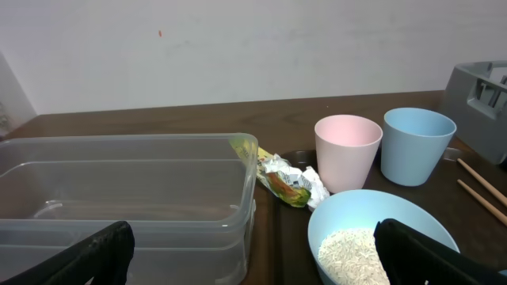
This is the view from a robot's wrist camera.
- Measure how far the rice located at x=349, y=260 sits above or below the gripper's centerline in the wrist view. No need to be exact.
- 130 millimetres down
- Sideways move to line up with the rice located at x=349, y=260, please. No need to be exact.
- 89 millimetres right
- Looking at the gripper, is the bowl located at x=356, y=208 off to its left or its right?
- Right
